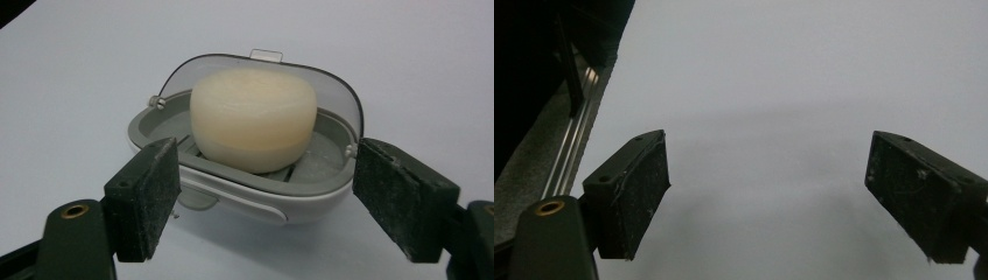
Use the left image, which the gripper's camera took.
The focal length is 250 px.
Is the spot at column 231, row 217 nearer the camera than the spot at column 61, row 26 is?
yes

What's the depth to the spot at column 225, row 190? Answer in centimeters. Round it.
13 centimeters

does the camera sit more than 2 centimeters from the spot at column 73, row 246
yes

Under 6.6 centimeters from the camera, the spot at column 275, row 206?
no

